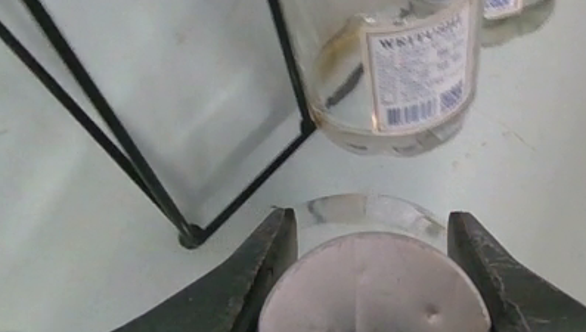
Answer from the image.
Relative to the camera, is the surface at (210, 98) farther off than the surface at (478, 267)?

yes

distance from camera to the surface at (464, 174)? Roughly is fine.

Estimated at 375mm.

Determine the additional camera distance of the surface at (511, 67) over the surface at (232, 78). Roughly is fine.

About 66mm.

